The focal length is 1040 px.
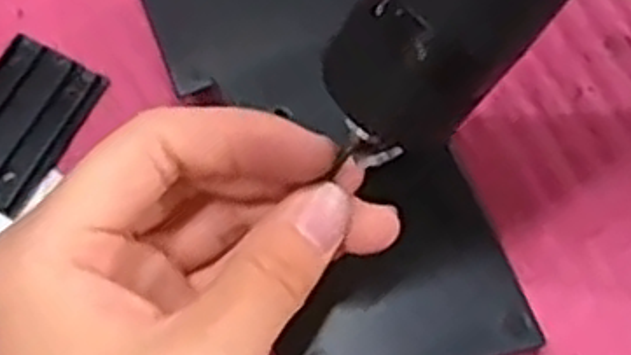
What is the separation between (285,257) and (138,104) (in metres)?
0.11

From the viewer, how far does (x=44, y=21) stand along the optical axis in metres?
0.34

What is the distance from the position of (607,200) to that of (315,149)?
4.77 inches

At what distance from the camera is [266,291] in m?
0.24

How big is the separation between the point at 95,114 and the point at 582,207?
0.508 ft

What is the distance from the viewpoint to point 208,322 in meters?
0.23

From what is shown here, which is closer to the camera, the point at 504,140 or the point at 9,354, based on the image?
the point at 9,354

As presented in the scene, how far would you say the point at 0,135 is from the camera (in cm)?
32.1

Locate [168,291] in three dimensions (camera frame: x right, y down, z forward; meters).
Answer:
(-0.037, 0.029, 0.262)

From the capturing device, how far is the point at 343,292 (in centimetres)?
29.5

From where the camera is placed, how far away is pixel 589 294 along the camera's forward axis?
1.037ft

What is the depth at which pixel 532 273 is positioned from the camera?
319 mm

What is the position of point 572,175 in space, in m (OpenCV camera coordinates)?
(0.079, -0.001, 0.327)

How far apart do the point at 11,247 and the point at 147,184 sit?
3.4 centimetres

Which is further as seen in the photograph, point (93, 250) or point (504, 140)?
point (504, 140)

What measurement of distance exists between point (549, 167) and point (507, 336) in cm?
6.3

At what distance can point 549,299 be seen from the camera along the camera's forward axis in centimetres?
31.6

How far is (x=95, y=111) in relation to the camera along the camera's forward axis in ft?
1.08

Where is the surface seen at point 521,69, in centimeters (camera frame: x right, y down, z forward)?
(6.5, -3.4, 33.4)

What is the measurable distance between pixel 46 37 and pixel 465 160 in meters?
0.14
